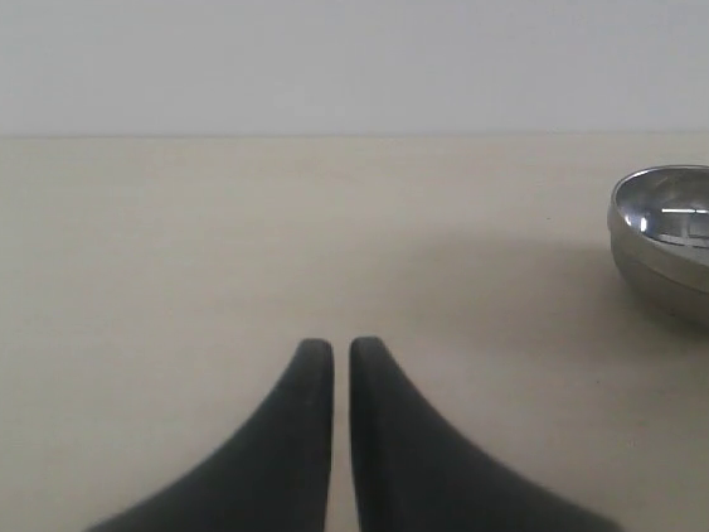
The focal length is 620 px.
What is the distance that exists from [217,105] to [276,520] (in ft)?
2.115

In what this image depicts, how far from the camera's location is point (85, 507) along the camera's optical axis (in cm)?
31.0

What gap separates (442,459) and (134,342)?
1.208 ft

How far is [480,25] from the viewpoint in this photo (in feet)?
1.973

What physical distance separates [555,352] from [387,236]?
170mm

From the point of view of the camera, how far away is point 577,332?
0.408m

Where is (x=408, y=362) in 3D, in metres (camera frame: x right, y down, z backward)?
(0.033, 0.059, -0.386)

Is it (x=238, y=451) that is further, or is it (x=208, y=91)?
(x=208, y=91)

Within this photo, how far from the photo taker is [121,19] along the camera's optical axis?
23.78 inches

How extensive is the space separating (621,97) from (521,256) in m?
0.276

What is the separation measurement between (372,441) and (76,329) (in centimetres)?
38.6

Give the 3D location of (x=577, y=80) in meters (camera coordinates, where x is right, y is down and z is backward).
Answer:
(0.227, -0.189, -0.633)

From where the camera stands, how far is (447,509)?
6.2 cm

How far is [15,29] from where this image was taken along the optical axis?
613mm

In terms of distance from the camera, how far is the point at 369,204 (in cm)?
55.2

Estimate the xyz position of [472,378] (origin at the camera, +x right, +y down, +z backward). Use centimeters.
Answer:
(7.0, 6.7, -37.5)

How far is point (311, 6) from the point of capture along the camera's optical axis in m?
0.593

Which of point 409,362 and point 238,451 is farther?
point 409,362

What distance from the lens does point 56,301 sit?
0.444 metres

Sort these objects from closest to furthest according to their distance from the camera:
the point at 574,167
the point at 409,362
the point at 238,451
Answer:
the point at 238,451
the point at 409,362
the point at 574,167

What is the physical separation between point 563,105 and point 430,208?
0.219 metres

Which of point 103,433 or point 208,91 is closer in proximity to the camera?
point 103,433

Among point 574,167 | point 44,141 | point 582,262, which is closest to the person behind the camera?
point 582,262
